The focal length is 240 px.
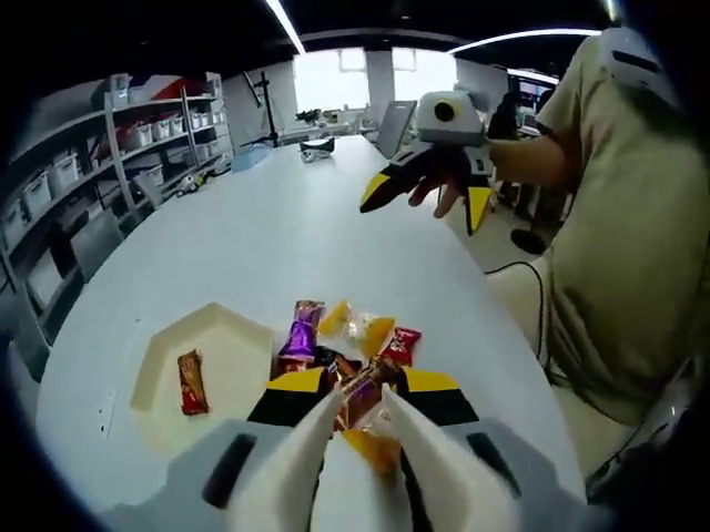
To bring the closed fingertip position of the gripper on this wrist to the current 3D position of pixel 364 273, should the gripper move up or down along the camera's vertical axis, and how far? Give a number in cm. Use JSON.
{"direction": "up", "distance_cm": 4.0}

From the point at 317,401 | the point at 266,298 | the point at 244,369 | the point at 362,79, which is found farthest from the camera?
the point at 362,79

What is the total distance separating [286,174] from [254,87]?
1450mm

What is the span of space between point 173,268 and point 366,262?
1.375 feet

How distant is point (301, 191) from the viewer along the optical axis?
0.638 m

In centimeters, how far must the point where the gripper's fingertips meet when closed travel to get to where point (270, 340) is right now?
13.4

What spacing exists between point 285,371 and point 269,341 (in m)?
0.038

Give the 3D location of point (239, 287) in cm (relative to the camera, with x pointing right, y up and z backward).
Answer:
(-18.8, -3.4, -32.9)

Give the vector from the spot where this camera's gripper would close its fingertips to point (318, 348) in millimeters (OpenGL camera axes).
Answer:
(-40, -36, -108)

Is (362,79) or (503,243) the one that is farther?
(362,79)

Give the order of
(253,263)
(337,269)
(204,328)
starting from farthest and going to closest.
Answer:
(253,263) > (337,269) > (204,328)

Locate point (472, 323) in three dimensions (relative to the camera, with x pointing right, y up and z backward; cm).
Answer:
(13.1, -6.7, -24.7)

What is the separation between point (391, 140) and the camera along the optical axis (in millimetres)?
901

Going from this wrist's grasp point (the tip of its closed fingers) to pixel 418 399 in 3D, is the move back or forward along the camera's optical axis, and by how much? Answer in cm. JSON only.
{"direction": "back", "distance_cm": 4.9}

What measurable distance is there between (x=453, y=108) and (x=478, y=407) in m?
0.299

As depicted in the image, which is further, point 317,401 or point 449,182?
point 449,182

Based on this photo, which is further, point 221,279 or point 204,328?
point 221,279

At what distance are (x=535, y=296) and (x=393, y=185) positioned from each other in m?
0.299

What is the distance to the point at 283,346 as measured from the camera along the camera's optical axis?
9.61 inches

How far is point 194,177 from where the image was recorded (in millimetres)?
929

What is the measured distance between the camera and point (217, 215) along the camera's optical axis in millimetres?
586

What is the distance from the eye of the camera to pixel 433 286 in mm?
300

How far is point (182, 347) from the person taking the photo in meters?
0.231

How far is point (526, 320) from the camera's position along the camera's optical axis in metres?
0.297

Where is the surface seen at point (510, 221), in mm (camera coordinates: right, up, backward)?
(1458, 433, -1895)

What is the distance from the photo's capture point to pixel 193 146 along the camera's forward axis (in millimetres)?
2351

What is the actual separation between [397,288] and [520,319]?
0.213 metres
